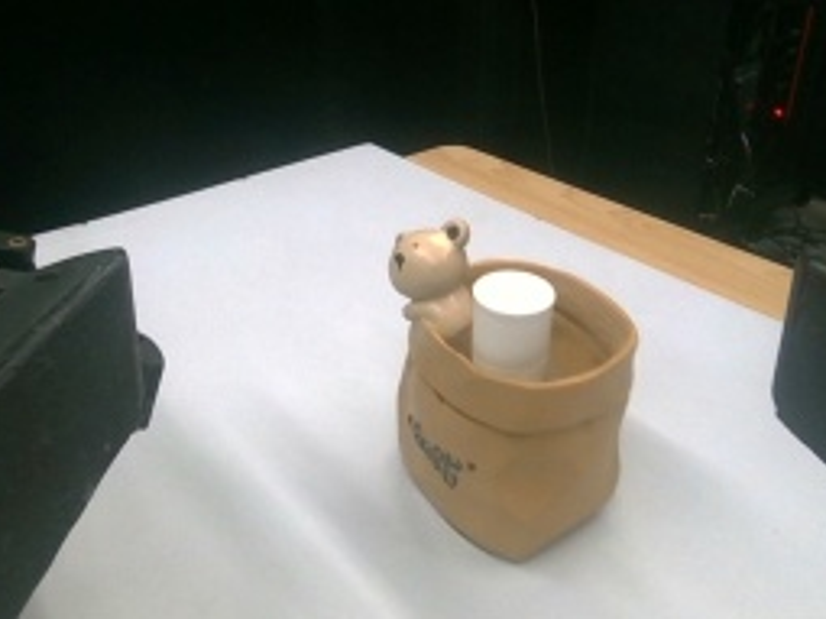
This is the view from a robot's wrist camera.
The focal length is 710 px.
Query: Does the white cylinder at (513, 293) stretch wider than 1 cm?
Result: yep
Query: Depth estimate for the white cylinder at (513, 293), please. Give it in centimeters.
Result: 21.4
Query: I need the length of the white cylinder at (513, 293). Give it in centimeters.
Result: 3.3
